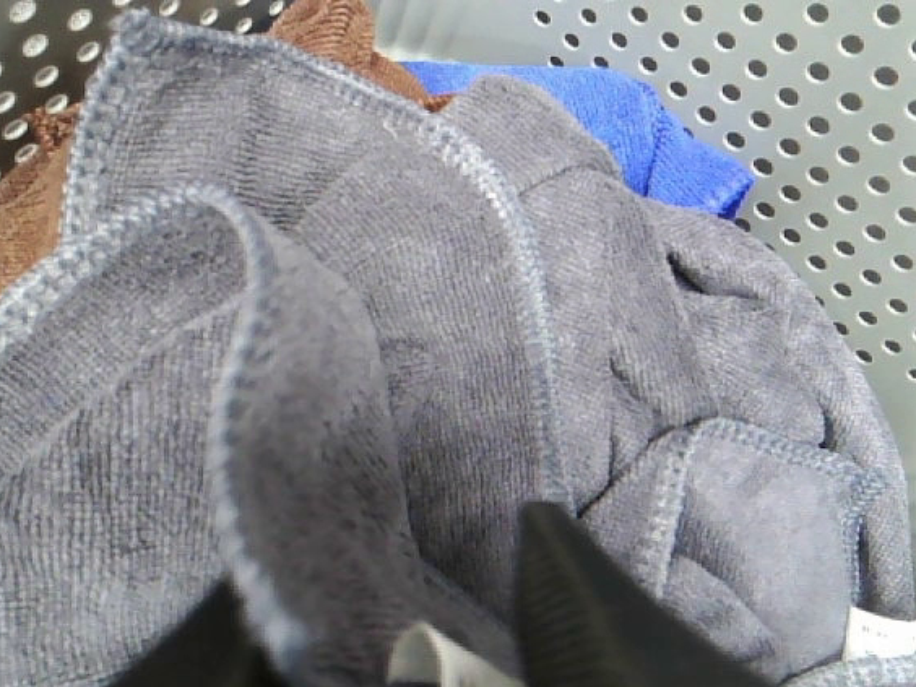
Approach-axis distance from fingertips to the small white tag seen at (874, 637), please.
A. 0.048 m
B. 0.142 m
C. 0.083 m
A
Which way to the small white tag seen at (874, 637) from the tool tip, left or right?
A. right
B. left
A
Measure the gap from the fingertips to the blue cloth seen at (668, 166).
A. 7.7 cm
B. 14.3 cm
B
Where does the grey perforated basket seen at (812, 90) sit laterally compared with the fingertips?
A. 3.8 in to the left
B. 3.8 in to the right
B
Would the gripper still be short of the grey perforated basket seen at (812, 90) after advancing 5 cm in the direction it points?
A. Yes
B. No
A
